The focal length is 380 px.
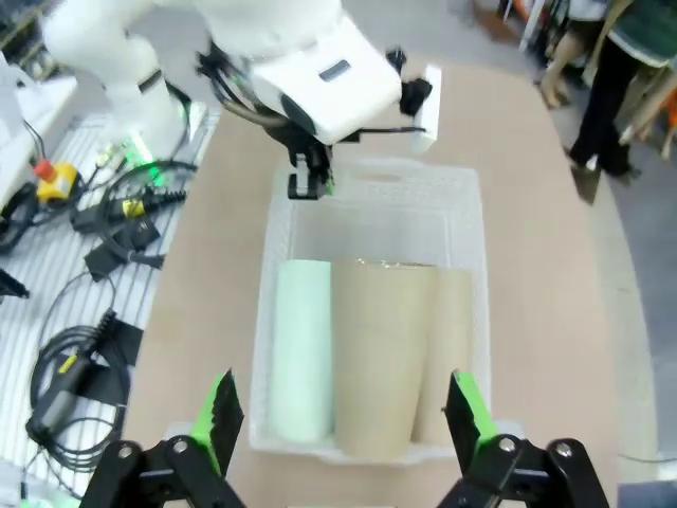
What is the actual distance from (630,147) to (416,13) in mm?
1784

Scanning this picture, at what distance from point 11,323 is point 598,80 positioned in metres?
2.117

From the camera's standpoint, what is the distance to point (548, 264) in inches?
18.47

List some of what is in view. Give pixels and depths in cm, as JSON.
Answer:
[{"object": "green cup", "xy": [302, 349], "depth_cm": 31.7}]

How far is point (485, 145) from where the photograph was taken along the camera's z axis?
0.562m

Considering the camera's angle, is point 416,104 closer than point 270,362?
Yes

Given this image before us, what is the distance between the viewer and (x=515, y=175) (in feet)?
1.764

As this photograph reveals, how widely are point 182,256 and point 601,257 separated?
1744 millimetres

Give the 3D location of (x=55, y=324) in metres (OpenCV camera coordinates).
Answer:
(-0.506, 0.099, 0.546)

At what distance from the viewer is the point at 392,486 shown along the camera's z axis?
13.58 inches

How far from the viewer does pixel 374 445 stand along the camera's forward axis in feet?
0.905

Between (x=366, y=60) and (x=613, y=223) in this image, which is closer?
(x=366, y=60)

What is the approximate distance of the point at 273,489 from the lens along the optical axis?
339mm

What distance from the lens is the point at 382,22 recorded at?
89.41 inches

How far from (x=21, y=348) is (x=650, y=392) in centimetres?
206.2

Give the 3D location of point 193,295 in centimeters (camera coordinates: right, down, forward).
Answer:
(-17.4, 3.2, 43.2)

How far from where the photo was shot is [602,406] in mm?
381

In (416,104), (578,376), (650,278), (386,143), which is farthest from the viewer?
(650,278)
